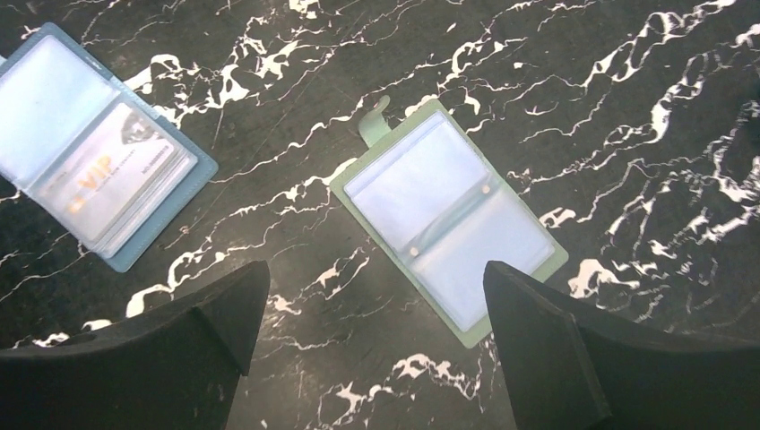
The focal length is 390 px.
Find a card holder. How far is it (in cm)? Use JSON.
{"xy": [99, 159], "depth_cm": 26.8}
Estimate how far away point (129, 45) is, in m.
0.28
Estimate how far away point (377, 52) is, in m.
0.29
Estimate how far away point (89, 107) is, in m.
0.27
